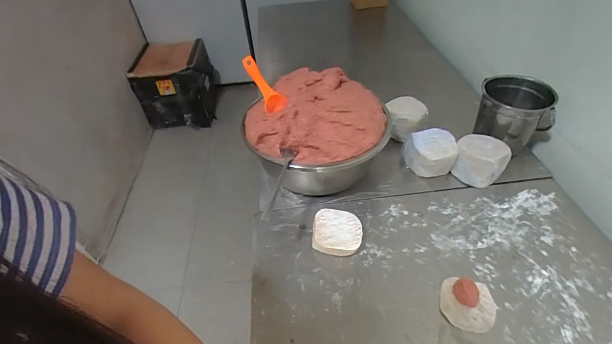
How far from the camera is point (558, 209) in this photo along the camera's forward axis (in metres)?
0.606

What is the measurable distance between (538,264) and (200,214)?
5.179 ft

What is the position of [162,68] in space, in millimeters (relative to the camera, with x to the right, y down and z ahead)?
(-811, -587, 1844)

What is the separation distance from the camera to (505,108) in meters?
0.631

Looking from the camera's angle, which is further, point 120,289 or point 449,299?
point 449,299

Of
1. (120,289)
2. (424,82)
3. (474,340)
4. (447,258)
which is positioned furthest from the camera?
(424,82)

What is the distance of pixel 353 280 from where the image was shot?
1.750ft

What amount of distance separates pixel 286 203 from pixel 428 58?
0.822 metres

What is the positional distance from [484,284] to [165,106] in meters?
2.122

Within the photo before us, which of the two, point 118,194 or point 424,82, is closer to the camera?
point 424,82

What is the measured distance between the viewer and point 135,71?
185.9 centimetres

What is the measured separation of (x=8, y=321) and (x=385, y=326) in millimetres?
440

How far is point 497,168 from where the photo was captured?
0.621 m

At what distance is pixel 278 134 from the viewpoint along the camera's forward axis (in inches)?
22.23

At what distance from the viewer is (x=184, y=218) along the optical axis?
1.827 metres

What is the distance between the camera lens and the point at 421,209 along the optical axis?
62.2 centimetres

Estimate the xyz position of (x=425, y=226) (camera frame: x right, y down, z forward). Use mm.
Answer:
(219, 101, 598)

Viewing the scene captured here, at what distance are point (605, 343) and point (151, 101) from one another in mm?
2292

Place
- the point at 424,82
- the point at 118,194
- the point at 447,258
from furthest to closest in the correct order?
the point at 118,194, the point at 424,82, the point at 447,258

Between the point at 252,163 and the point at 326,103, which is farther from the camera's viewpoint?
the point at 252,163

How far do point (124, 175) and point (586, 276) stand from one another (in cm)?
204.2

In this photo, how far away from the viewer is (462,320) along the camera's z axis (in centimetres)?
47.9

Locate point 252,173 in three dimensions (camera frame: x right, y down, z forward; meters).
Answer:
(-0.285, 0.006, 1.725)
